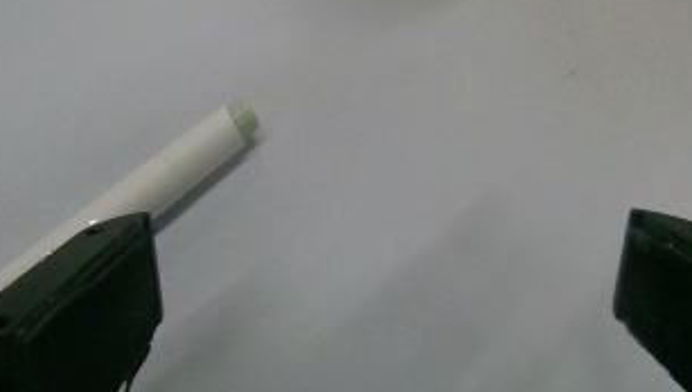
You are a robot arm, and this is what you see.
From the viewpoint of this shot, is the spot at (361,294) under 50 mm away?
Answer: No
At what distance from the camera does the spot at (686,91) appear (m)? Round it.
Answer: It's about 0.17 m away.
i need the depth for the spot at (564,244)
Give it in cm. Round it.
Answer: The depth is 14 cm.
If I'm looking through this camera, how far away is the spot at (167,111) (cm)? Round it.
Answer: Its depth is about 15 cm.
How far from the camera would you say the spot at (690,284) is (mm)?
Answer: Approximately 73 mm.
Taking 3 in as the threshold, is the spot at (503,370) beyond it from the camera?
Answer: Yes
